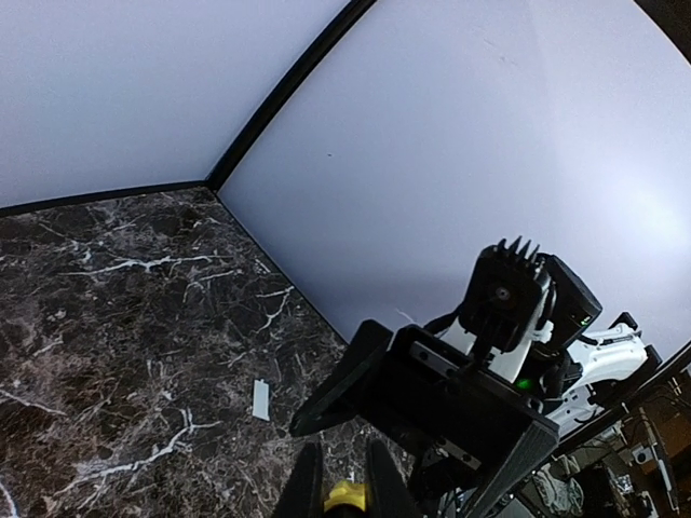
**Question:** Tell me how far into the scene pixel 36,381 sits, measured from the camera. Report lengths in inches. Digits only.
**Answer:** 11.2

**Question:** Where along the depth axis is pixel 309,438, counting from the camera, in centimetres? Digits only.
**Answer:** 50.2

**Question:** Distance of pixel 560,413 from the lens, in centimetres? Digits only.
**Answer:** 43.4

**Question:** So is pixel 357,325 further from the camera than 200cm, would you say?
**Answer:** no

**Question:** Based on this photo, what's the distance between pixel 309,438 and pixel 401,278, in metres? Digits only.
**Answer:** 0.375

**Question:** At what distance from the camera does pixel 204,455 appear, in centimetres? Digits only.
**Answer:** 37.4

